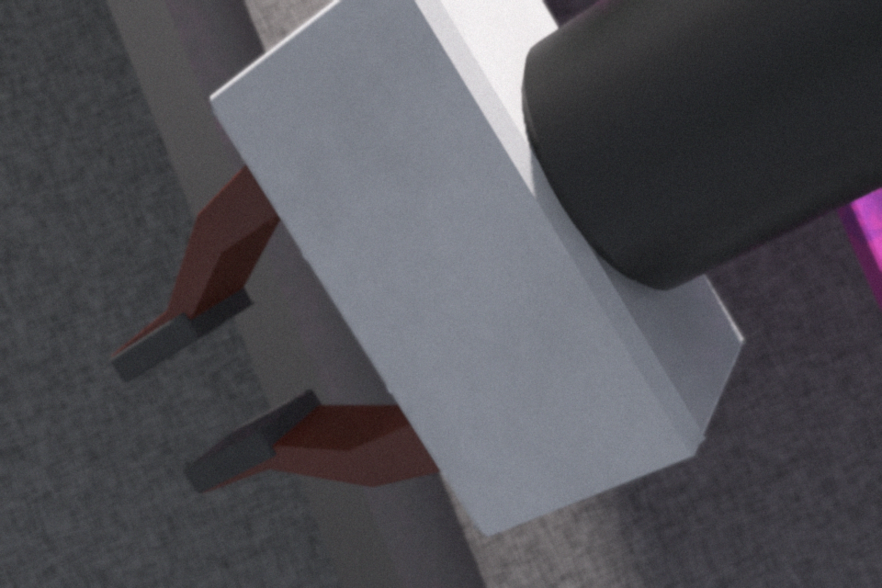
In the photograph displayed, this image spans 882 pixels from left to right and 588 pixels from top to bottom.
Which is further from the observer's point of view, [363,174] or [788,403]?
[788,403]

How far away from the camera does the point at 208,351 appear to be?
1.26 meters

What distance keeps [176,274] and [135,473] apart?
22.5cm

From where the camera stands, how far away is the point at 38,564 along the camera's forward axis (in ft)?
4.09

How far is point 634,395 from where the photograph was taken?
21.6 cm

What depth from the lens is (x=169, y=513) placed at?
1.25 meters

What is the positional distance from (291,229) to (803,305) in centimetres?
112.3

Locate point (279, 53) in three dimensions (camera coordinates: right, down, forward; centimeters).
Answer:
(-3.2, -4.7, 22.2)

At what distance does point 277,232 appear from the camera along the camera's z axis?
1.622 ft

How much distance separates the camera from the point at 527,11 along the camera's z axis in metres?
0.24

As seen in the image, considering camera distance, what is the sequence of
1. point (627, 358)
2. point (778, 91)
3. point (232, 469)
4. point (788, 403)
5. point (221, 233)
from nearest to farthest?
point (778, 91), point (627, 358), point (221, 233), point (232, 469), point (788, 403)

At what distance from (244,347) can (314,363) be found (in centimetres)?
86.0

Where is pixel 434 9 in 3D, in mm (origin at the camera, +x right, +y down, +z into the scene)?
(-1, -52, 208)

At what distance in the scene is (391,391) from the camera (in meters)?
0.24

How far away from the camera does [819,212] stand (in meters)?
0.21

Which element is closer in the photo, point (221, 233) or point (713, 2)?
point (713, 2)

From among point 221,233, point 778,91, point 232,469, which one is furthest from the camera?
point 232,469

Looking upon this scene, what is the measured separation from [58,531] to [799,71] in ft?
3.96

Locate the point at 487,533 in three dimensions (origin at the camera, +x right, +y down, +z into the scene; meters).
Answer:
(0.010, 0.051, 0.241)

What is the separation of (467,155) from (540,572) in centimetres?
109.0

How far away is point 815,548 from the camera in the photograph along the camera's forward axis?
1248 mm

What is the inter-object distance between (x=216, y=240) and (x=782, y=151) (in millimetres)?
130
